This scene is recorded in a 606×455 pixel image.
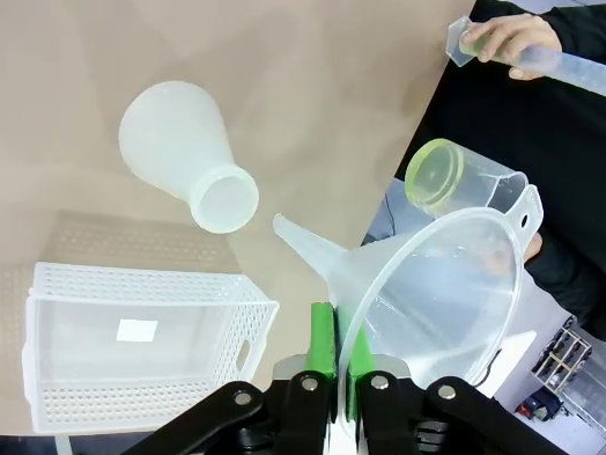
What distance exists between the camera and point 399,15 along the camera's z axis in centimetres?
46.1

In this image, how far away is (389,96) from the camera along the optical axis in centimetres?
51.6

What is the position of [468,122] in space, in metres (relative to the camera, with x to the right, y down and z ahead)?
(0.261, -0.167, 0.611)

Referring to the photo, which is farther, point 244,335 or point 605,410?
point 605,410

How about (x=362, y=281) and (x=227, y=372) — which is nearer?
(x=362, y=281)

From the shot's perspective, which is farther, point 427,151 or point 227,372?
point 227,372

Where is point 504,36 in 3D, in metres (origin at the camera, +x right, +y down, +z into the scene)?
(0.246, -0.236, 0.435)

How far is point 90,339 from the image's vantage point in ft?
1.510

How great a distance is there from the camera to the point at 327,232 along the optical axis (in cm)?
57.9

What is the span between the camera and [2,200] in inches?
13.14

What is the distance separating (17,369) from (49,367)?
0.044m

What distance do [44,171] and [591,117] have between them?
2.221 feet

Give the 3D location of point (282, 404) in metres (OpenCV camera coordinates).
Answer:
(-0.005, 0.045, 0.100)

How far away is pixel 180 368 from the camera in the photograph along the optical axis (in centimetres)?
56.3

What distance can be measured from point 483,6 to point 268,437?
0.737 metres

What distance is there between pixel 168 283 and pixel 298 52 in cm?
29.1

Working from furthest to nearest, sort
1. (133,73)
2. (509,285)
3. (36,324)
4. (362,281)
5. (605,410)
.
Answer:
(605,410) > (36,324) > (133,73) > (509,285) > (362,281)

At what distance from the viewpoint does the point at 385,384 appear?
99 mm

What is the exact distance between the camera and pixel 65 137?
13.52 inches

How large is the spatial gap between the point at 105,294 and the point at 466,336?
338mm

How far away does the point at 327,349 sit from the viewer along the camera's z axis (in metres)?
0.120

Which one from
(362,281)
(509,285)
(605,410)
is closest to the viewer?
(362,281)

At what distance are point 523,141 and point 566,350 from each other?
259.24 inches
